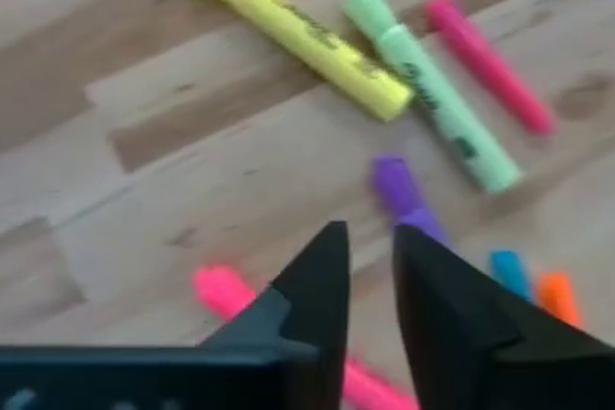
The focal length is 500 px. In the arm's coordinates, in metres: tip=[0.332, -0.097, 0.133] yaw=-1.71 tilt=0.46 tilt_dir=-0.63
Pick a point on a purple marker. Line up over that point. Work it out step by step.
Purple marker: pixel (395, 183)
Spot straight below the gripper: (292, 218)
Error right in the picture ≈ 0.045 m
Error up in the picture ≈ 0.016 m
Picture right, in the arm's axes = (cos(yaw), sin(yaw)) = (cos(-1.71), sin(-1.71)) = (-0.139, -0.990)
Picture up, in the arm's axes = (-sin(yaw), cos(yaw)) = (0.990, -0.139)
Move = error right × picture right + error up × picture up = 0.045 × (-0.139, -0.990) + 0.016 × (0.990, -0.139) = (0.010, -0.047) m
Goal = tip + move = (0.332, -0.097) + (0.010, -0.047) = (0.342, -0.144) m
Distance to move = √(0.010² + (-0.047)²) = 0.048 m
Lined up already (within 0.02 m)? 0.048 ≥ 0.02, so no
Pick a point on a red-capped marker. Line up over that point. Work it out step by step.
Red-capped marker: pixel (486, 61)
Spot straight below the gripper: (292, 218)
Error right in the picture ≈ 0.094 m
Error up in the picture ≈ 0.077 m
Picture right, in the arm's axes = (cos(yaw), sin(yaw)) = (cos(-1.71), sin(-1.71)) = (-0.139, -0.990)
Picture up, in the arm's axes = (-sin(yaw), cos(yaw)) = (0.990, -0.139)
Move = error right × picture right + error up × picture up = 0.094 × (-0.139, -0.990) + 0.077 × (0.990, -0.139) = (0.063, -0.104) m
Goal = tip + move = (0.332, -0.097) + (0.063, -0.104) = (0.395, -0.201) m
Distance to move = √(0.063² + (-0.104)²) = 0.122 m
Lined up already (within 0.02 m)? 0.122 ≥ 0.02, so no
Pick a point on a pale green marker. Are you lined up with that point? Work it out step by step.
Pale green marker: pixel (483, 153)
Spot straight below the gripper: (292, 218)
Error right in the picture ≈ 0.087 m
Error up in the picture ≈ 0.031 m
Picture right, in the arm's axes = (cos(yaw), sin(yaw)) = (cos(-1.71), sin(-1.71)) = (-0.139, -0.990)
Picture up, in the arm's axes = (-sin(yaw), cos(yaw)) = (0.990, -0.139)
Move = error right × picture right + error up × picture up = 0.087 × (-0.139, -0.990) + 0.031 × (0.990, -0.139) = (0.019, -0.090) m
Goal = tip + move = (0.332, -0.097) + (0.019, -0.090) = (0.351, -0.187) m
Distance to move = √(0.019² + (-0.090)²) = 0.092 m
Lined up (within 0.02 m)? 0.092 ≥ 0.02, so no
